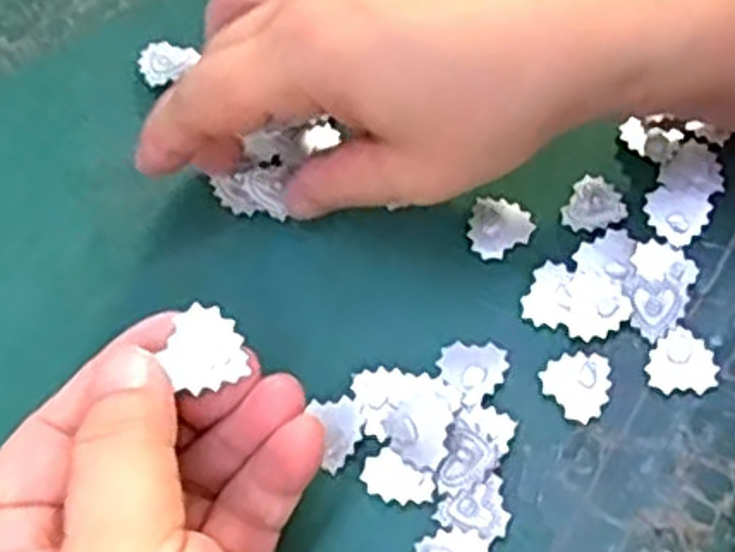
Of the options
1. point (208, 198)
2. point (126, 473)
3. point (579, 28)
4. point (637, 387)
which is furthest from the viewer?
point (208, 198)

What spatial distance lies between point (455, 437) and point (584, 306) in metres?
0.055

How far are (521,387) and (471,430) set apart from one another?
20 mm

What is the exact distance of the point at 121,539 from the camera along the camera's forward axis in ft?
0.643

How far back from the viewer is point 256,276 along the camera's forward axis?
1.024 ft

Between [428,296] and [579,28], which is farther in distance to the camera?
[428,296]

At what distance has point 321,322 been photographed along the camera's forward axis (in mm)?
301

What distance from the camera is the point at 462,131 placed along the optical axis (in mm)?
249

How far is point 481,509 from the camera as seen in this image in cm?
26.9

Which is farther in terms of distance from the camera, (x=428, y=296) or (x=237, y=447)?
(x=428, y=296)

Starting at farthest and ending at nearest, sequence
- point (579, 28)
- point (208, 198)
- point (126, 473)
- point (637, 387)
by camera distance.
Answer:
point (208, 198) > point (637, 387) > point (579, 28) > point (126, 473)

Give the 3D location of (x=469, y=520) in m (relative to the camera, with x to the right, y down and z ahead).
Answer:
(0.028, 0.066, 0.269)

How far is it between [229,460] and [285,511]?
1.9cm

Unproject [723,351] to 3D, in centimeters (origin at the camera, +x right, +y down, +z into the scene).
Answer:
(10.6, 2.3, 27.9)

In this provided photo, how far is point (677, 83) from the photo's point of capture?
24.1 centimetres

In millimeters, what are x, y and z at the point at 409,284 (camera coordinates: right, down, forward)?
(13, 3, 301)

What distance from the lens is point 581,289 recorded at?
28.9cm

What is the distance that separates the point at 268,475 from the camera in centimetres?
24.1

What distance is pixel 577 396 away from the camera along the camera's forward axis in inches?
11.01

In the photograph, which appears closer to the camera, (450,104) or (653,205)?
(450,104)

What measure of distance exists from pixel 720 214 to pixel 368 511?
5.48 inches

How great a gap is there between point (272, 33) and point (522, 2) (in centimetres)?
6.3

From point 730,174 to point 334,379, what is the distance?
0.140m
